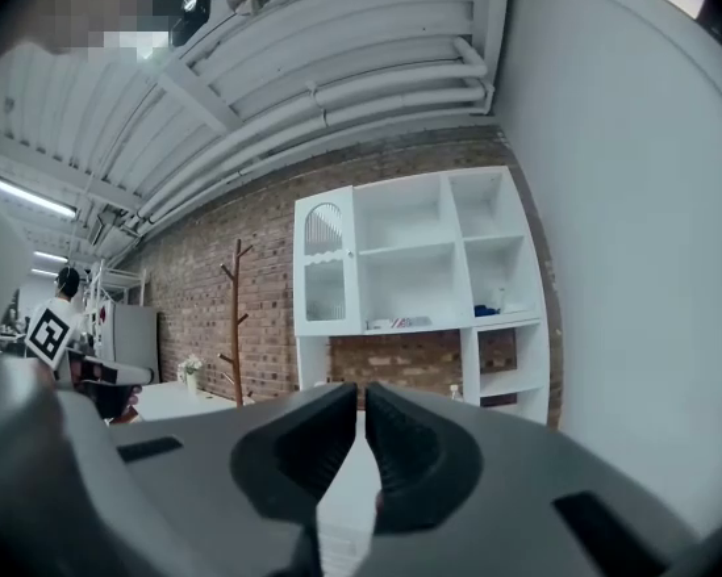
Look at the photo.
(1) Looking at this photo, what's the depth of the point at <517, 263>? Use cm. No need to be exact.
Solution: Roughly 71 centimeters.
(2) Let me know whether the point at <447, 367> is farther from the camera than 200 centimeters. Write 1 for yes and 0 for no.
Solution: 0
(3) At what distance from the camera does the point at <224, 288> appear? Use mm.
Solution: Roughly 1391 millimeters.
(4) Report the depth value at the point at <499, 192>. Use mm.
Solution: Roughly 762 millimeters.
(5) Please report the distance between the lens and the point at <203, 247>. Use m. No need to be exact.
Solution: Roughly 1.56 meters.
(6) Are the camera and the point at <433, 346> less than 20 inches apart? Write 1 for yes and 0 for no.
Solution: 0
